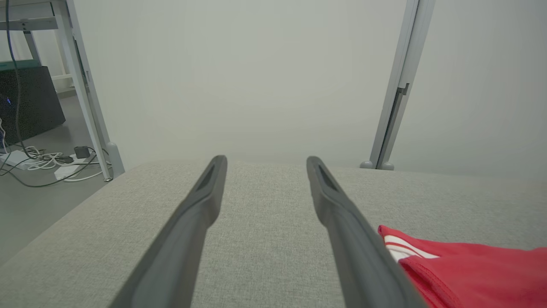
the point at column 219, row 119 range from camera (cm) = 73.1
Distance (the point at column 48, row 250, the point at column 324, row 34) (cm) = 70.3
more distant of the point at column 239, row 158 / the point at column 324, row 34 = point at column 239, row 158
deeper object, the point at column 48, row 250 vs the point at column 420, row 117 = point at column 420, row 117
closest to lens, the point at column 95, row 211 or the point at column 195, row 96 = point at column 95, row 211
